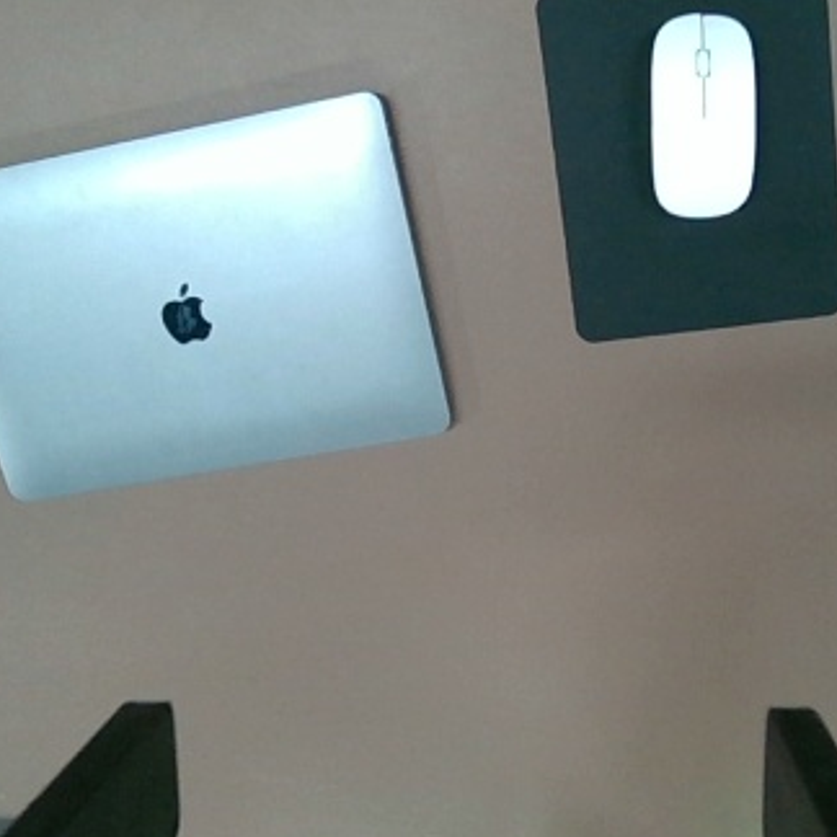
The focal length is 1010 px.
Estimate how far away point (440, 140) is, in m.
0.600
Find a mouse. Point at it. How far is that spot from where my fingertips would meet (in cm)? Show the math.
Where the fingertips would meet: at (469, 759), depth ≈ 16.4 cm
Mouse: at (706, 47), depth ≈ 55.7 cm
Forward = object depth - fingertip depth = 55.7 - 16.4 = 39.3 cm
Right of the fingertips ≈ 10.7 cm
Down from the fingertips ≈ -24.8 cm
Distance = √(forward² + right² + down²) = √(39.3² + 10.7² + (-24.8)²) = 47.7 cm
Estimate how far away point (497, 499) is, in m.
0.655
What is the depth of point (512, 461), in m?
0.648
